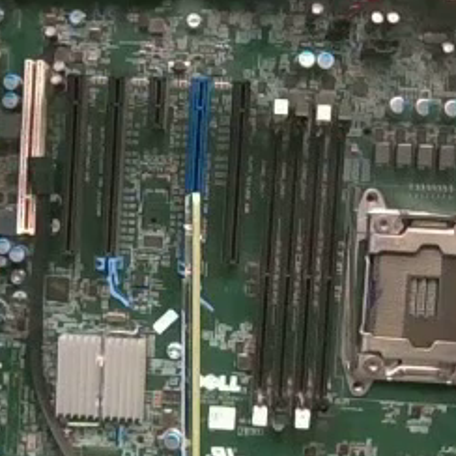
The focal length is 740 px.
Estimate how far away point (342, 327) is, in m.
0.37
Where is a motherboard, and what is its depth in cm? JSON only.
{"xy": [327, 271], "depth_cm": 36.4}
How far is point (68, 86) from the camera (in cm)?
36.3
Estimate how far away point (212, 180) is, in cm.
36.8
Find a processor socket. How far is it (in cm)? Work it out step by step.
Location: (423, 271)
Edge pixels: (417, 382), (428, 214)
Apparent size = sqrt((428 - 417)**2 + (382 - 214)**2) = 168 px
Physical size ~ 8.3 cm
Distance from the camera = focal length * physical size / apparent size = 740 * 8.3 / 168 = 36.6 cm
